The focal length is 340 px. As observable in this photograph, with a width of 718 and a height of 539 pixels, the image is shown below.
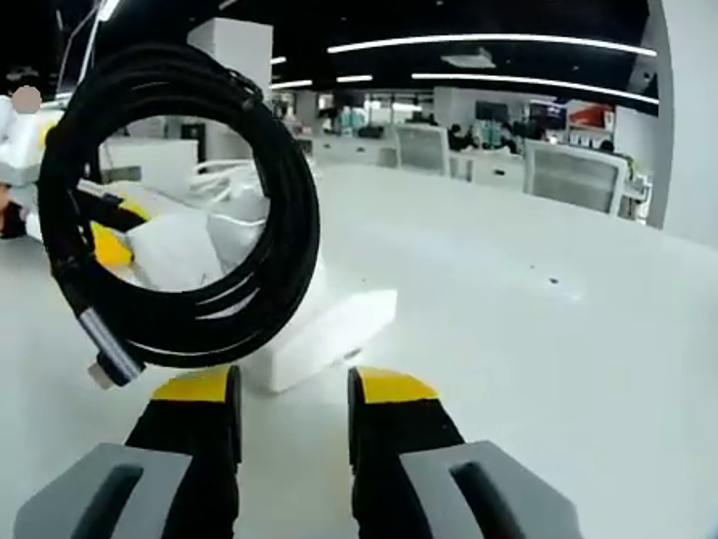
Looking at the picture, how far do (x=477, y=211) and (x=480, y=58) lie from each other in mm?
4821

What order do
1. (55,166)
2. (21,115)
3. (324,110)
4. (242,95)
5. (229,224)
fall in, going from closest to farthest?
(55,166) < (242,95) < (229,224) < (21,115) < (324,110)

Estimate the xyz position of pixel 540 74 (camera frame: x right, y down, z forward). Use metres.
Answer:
(2.820, -2.651, 3.882)

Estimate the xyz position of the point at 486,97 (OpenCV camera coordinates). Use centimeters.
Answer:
(200.8, -242.6, 433.2)

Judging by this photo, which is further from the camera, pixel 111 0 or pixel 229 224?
pixel 111 0

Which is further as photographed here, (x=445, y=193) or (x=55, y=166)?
(x=445, y=193)

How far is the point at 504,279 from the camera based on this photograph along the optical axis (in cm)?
27.9

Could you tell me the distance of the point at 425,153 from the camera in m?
2.222

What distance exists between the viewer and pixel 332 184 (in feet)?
2.083

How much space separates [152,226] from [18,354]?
0.164 meters

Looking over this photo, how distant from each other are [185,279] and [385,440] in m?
0.151

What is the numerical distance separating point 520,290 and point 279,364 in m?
0.211

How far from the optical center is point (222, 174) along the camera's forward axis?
457 mm

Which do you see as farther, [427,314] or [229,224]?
[427,314]

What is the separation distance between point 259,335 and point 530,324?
18.9cm

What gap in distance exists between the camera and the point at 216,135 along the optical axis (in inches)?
150.42

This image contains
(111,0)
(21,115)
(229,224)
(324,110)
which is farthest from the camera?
(324,110)

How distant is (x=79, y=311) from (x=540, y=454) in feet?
0.582

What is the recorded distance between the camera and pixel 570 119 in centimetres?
380.9

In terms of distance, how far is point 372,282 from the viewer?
257 millimetres

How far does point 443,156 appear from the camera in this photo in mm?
2136

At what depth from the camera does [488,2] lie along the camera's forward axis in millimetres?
2742

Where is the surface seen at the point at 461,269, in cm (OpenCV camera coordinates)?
(9.2, 0.2, 29.5)
